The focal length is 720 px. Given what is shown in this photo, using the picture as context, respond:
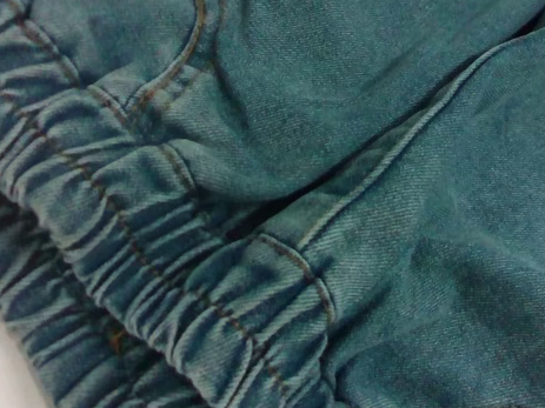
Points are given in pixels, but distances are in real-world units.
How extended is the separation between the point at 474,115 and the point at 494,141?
0.050 feet

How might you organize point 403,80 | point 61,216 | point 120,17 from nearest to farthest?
point 61,216
point 120,17
point 403,80

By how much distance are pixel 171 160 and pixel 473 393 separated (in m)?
0.119

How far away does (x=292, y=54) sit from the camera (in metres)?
0.244

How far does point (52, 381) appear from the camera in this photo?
18.4 centimetres

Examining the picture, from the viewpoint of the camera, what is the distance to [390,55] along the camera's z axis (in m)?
0.264

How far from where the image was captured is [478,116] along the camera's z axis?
0.880ft

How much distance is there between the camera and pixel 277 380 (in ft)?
0.624

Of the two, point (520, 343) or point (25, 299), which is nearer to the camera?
point (25, 299)

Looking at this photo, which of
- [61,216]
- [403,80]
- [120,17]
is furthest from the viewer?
[403,80]

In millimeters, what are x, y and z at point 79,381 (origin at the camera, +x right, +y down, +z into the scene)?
(-49, 45, 186)

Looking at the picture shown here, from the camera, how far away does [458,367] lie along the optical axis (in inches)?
8.97

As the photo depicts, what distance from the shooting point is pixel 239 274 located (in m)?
0.193

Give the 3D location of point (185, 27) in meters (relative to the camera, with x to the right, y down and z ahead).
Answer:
(-0.028, -0.056, 0.228)

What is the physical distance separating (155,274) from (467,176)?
12.8 cm

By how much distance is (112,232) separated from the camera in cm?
18.5

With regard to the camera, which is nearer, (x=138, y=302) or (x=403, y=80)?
(x=138, y=302)

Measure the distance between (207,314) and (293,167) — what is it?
56 mm

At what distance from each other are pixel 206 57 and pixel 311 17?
0.154ft

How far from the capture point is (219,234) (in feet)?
0.673

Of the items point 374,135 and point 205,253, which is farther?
point 374,135

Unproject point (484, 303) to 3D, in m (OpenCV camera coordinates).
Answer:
(0.071, 0.034, 0.240)

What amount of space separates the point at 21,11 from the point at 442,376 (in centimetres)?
16.4
